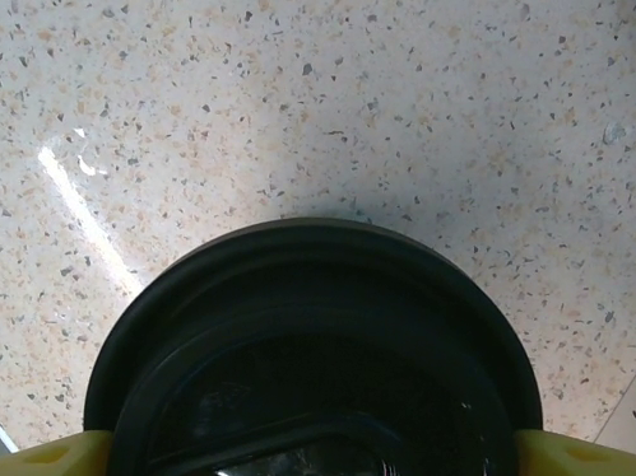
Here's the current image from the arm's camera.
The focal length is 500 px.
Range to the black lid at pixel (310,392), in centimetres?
I'd estimate 8.3 centimetres.
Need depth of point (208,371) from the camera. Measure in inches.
I'd estimate 3.2 inches.
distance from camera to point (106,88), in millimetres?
Maybe 186 millimetres.
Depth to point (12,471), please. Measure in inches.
Somewhere near 2.8 inches.
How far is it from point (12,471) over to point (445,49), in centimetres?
That's roughly 17.9 centimetres.
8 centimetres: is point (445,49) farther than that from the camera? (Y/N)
Y
